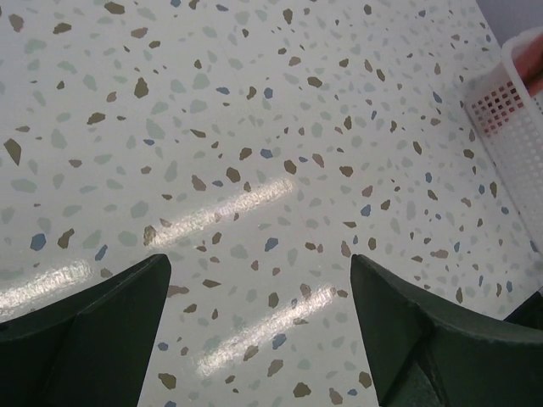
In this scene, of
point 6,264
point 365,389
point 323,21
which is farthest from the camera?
point 323,21

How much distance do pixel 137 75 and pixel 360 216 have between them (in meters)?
0.308

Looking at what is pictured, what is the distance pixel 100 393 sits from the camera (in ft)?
0.290

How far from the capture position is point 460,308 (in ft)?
0.287

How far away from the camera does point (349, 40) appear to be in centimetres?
47.6

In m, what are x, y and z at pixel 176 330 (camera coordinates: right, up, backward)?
(-0.098, -0.121, -0.320)

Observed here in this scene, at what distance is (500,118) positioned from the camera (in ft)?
1.526

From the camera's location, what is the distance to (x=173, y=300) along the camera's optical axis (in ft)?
1.067

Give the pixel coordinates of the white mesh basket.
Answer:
[509, 111]

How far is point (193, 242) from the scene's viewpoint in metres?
0.343

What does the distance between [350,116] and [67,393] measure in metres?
0.432

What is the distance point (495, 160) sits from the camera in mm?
506

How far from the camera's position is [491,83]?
1.488 ft

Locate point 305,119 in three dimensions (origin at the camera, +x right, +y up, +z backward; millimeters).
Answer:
(37, 110, -422)

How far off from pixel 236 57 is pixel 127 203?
0.222m

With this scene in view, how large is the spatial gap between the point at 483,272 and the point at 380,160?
0.217m

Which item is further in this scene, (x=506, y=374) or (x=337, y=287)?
(x=337, y=287)

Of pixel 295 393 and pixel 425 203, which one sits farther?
pixel 425 203
